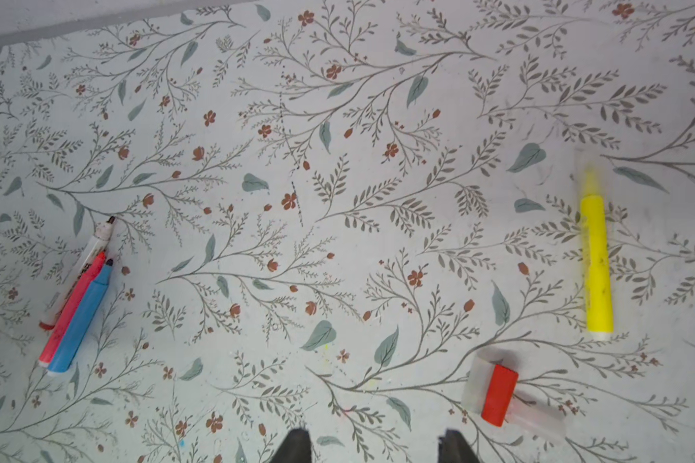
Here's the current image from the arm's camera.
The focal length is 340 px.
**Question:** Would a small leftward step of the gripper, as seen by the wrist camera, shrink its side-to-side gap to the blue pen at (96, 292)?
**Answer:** Yes.

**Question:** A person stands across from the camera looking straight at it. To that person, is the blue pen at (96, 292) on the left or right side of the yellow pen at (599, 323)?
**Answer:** Right.

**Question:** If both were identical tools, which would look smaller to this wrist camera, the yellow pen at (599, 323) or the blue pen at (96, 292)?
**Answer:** The blue pen.

